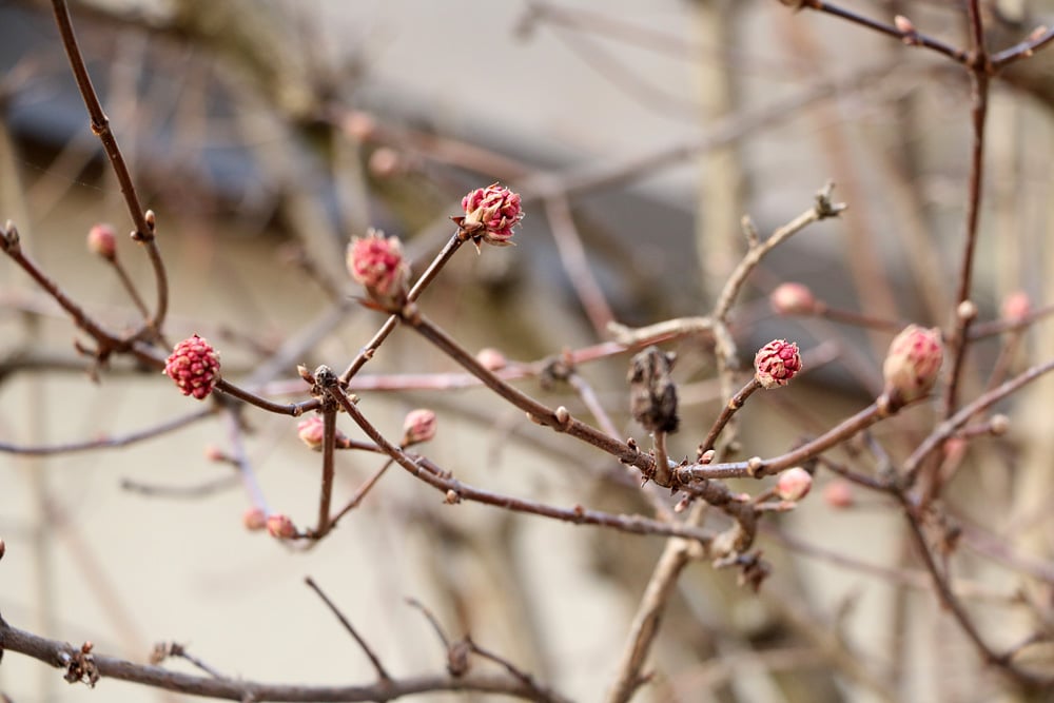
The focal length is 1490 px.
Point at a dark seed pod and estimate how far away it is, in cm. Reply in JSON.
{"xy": [652, 390], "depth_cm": 25.1}
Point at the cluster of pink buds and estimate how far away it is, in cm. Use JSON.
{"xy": [912, 364], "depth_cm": 24.8}
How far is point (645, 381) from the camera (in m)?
0.252
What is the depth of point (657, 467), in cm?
26.4
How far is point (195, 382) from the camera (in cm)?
26.5
